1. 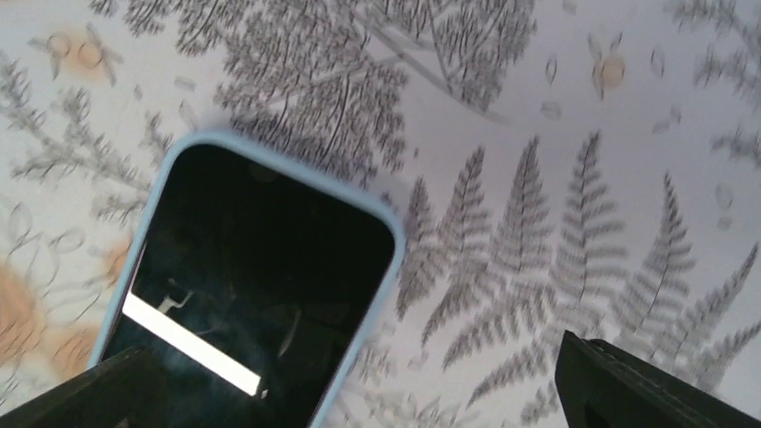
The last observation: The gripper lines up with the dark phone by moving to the left.
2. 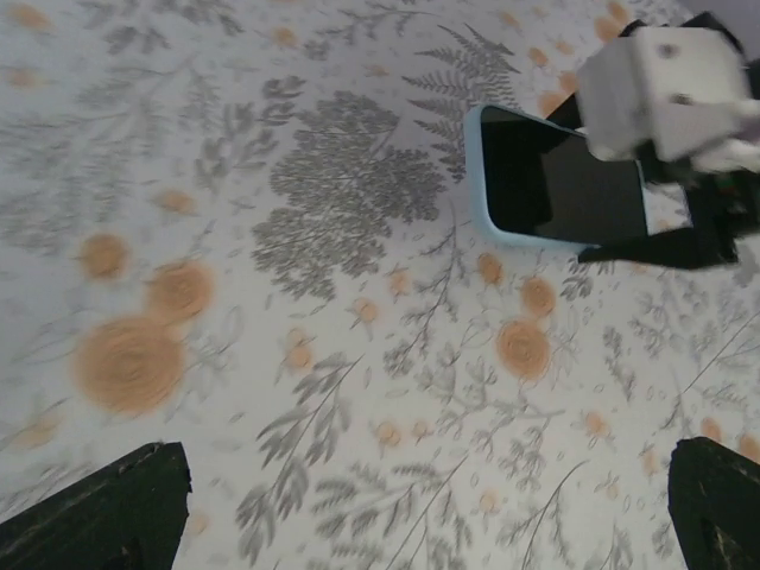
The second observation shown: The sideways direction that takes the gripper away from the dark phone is left.
